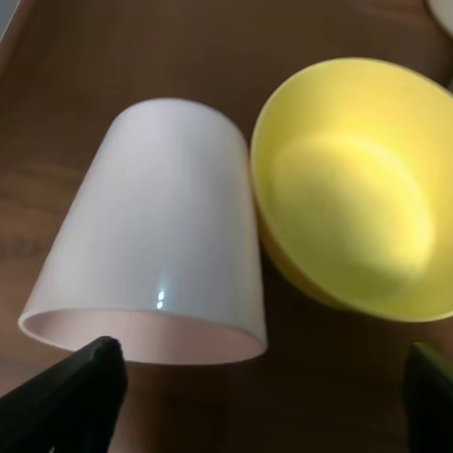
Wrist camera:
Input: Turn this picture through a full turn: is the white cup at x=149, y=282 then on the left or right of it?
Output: left
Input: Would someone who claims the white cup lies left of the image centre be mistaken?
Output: no
